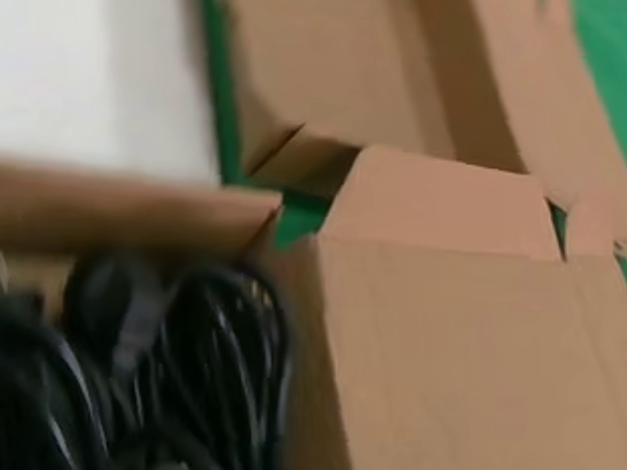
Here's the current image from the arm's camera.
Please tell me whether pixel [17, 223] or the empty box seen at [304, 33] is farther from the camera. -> the empty box seen at [304, 33]
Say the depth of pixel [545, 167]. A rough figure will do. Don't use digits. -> five hundred thirty-one millimetres
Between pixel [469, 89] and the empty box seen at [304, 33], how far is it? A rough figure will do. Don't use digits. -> one hundred twenty-five millimetres
